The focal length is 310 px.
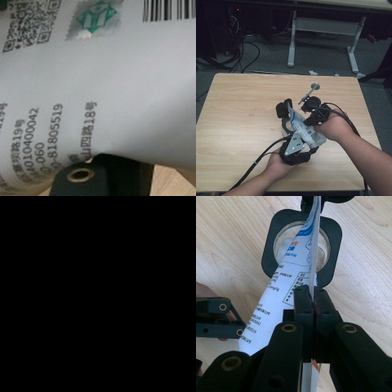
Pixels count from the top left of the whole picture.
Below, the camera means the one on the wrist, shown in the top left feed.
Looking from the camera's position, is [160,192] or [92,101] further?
[160,192]

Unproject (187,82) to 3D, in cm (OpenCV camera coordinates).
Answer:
(2.0, -0.3, 6.6)

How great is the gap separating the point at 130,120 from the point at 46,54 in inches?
1.29

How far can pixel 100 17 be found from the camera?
85mm

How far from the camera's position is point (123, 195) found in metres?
0.076

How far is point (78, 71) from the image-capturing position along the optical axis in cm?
8.4

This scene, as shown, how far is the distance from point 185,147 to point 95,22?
1.60 inches

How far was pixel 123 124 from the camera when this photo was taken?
0.073 m

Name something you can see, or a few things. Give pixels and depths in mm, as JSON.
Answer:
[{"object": "bag", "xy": [162, 64], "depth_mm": 71}]

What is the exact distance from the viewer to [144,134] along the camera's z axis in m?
0.071

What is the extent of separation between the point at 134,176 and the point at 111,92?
0.021m

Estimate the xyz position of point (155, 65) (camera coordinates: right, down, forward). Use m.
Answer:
(0.013, -0.008, 0.072)

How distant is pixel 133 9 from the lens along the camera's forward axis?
8.0 cm

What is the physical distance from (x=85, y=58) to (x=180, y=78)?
27mm

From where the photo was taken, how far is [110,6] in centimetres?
8.4

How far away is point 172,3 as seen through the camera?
0.242 ft
